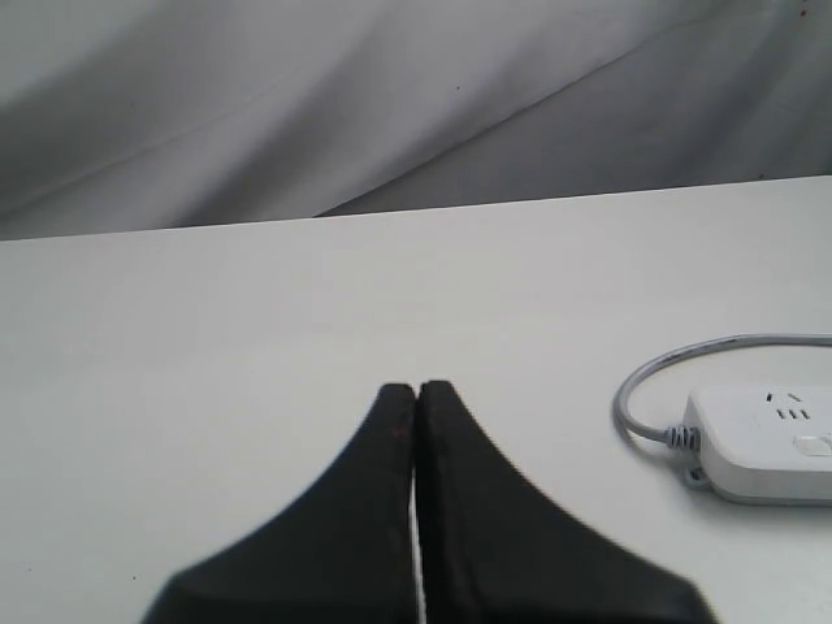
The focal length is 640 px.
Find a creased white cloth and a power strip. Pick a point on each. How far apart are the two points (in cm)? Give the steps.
Creased white cloth: pixel (154, 113), depth ≈ 85.9 cm
Power strip: pixel (763, 454), depth ≈ 32.4 cm
Gap in the image plane ≈ 60.7 cm
Depth gap = 85.9 − 32.4 = 53.5 cm
Total distance = √(gap in the image plane² + depth gap²) = √(60.7² + 53.5²) = 80.9 cm
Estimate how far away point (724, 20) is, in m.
0.92
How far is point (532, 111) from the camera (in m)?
0.94
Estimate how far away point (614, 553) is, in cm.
6.5
